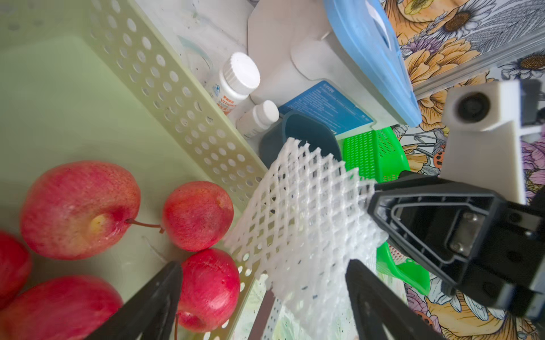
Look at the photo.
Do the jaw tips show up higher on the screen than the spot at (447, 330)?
yes
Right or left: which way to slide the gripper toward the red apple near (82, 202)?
left
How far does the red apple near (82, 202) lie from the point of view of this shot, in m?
0.118
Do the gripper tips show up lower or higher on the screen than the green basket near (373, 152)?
lower
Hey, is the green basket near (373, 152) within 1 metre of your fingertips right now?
yes
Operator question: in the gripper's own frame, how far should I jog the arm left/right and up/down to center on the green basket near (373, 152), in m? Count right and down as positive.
(0.234, 0.079)
